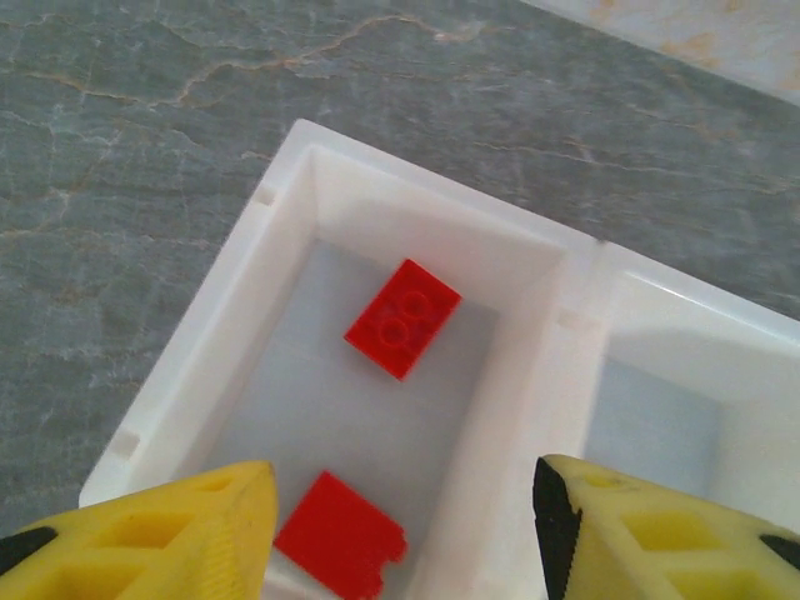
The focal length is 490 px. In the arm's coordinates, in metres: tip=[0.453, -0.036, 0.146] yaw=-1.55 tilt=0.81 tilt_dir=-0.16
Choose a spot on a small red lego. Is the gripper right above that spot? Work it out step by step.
Small red lego: pixel (393, 331)
Spot straight below the gripper: (351, 479)
Offset right in the image: about 0.016 m
Offset up in the image: about 0.061 m
Image right, in the arm's axes = (cos(yaw), sin(yaw)) = (cos(-1.55), sin(-1.55)) = (0.021, -1.000)
Image up, in the arm's axes = (-sin(yaw), cos(yaw)) = (1.000, 0.021)
Move = offset right * image right + offset up * image up = 0.016 * (0.021, -1.000) + 0.061 * (1.000, 0.021) = (0.061, -0.015) m
New position = tip + move = (0.453, -0.036) + (0.061, -0.015) = (0.514, -0.051) m
Distance to move = sqrt(0.061^2 + (-0.015)^2) = 0.063 m
Lined up (within 0.02 m)? 0.063 >= 0.02, so no
